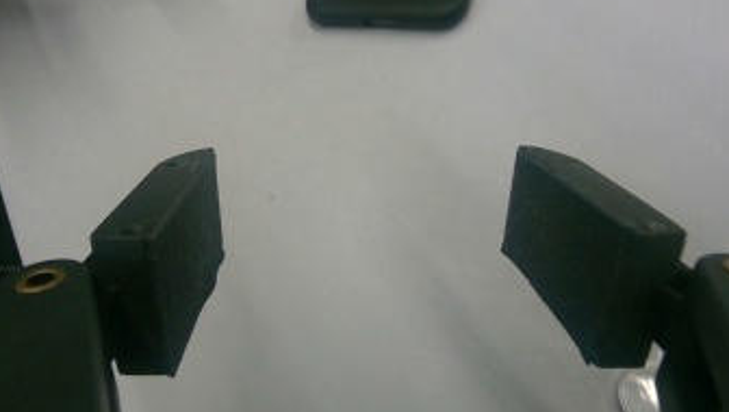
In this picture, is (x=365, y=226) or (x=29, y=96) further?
(x=29, y=96)

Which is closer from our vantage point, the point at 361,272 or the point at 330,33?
the point at 361,272

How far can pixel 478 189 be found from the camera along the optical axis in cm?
17.8

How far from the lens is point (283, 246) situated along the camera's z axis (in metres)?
0.19

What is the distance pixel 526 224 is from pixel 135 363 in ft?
0.26

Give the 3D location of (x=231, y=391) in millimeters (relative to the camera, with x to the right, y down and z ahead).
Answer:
(-48, 67, 168)

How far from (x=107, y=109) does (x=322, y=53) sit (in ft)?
0.39

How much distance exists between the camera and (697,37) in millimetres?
185

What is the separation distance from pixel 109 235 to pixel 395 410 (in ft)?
0.38

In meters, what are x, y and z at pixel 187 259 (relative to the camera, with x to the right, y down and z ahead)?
(-0.032, 0.010, 0.083)

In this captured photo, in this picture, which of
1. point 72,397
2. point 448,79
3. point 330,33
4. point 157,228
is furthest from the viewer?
point 330,33

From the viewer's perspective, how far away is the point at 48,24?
11.15 inches

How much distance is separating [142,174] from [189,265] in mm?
155

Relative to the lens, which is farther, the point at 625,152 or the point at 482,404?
the point at 625,152

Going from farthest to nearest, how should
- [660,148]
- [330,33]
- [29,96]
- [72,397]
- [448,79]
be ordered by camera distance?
[29,96] → [330,33] → [448,79] → [660,148] → [72,397]

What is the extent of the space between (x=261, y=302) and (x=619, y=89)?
0.16m

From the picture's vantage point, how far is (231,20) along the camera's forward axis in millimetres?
246

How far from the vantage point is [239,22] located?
0.24m

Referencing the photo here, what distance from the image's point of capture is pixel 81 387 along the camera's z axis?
5.0cm

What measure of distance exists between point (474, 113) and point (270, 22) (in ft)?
0.39

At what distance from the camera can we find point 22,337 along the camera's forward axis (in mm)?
56

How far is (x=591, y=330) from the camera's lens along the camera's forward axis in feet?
0.28

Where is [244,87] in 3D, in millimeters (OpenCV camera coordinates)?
(-59, -58, 224)
